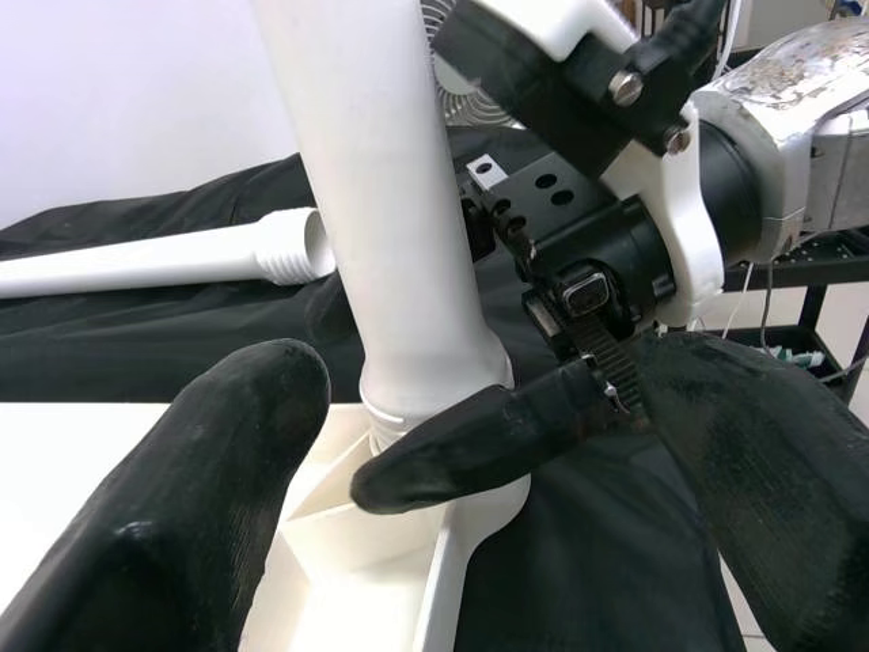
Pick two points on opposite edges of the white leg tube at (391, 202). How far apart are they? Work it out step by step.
Real span ≈ 3.6 cm
Opposite edges: (325, 221), (455, 185)
Apparent span = √((455 - 325)² + (221 - 185)²) = 135 px
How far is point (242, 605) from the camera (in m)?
0.069
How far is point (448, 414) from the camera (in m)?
0.136
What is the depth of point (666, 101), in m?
0.109
